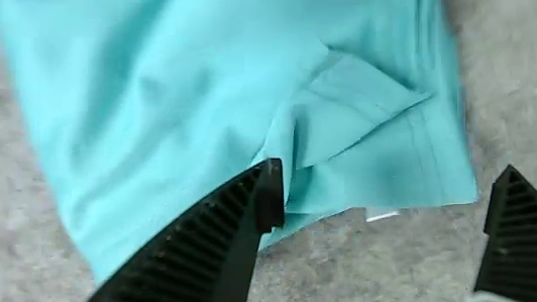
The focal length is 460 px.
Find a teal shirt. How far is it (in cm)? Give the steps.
Position in the image: (242, 53)
Edges: (20, 104), (443, 12)
Apparent size = sqrt((443 - 20)^2 + (104 - 12)^2) = 433 px
True size ≈ 19.5 cm
Distance from the camera = focal length * true size / apparent size = 460 * 19.5 / 433 = 20.7 cm
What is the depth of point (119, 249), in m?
0.213
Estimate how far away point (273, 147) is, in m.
0.205
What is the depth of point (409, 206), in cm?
21.2
